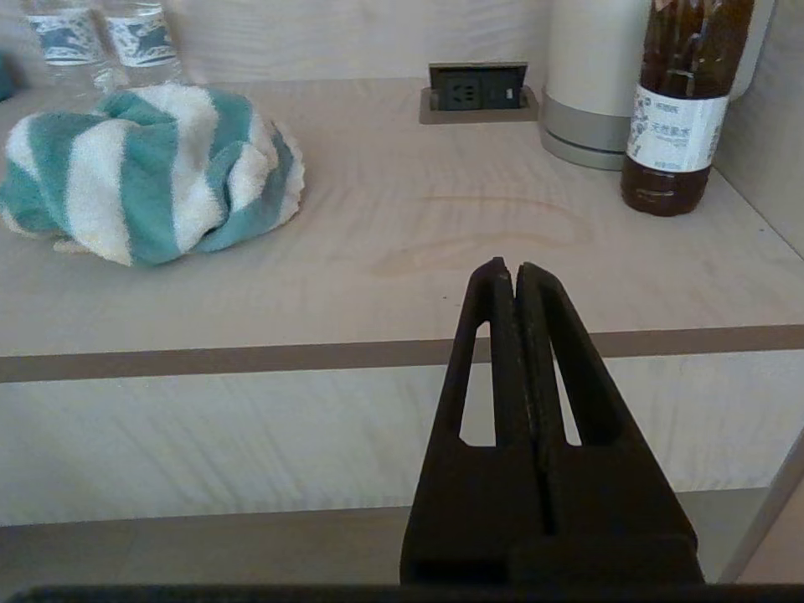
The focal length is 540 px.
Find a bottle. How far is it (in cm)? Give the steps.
Location: (698, 28)
Opposite edges: (635, 92), (724, 112)
Apparent size = √((724 − 635)² + (112 − 92)²) = 91 px
Actual size ≈ 5.9 cm
Depth = focal length × actual size / apparent size = 540 × 5.9 / 91 = 35.0 cm
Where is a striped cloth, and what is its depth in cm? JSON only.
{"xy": [158, 178], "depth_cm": 33.7}
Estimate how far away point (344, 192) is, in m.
0.446
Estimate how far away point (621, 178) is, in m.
0.423
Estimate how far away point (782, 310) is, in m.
0.321
